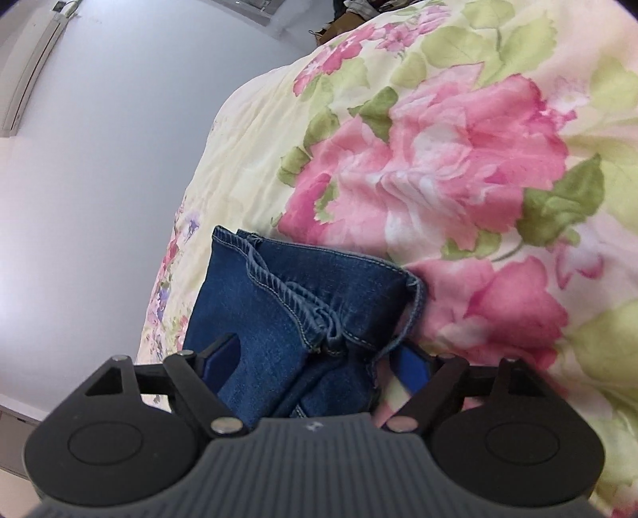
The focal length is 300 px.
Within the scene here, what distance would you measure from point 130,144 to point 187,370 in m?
1.893

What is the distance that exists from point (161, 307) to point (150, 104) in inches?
57.08

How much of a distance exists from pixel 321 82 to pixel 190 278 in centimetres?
33.6

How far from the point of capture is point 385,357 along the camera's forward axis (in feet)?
0.411

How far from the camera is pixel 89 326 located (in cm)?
170.8

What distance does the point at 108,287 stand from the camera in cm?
169.6

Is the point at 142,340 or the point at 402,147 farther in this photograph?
the point at 142,340

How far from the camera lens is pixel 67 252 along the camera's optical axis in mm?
1481

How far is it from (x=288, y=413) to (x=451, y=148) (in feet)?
0.510

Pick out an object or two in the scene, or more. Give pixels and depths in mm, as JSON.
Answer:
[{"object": "grey wall", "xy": [100, 159], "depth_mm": 1377}]

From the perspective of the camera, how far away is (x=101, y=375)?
0.070 meters

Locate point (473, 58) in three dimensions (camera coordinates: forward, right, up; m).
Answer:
(0.121, 0.090, 0.120)

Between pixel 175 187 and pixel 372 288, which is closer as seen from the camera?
pixel 372 288

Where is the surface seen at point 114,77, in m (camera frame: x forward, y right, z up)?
(1.195, -1.207, 1.140)

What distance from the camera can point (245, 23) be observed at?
139.6cm

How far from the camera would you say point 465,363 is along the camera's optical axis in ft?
0.272

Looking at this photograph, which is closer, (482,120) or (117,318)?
(482,120)

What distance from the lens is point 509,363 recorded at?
8.1 centimetres
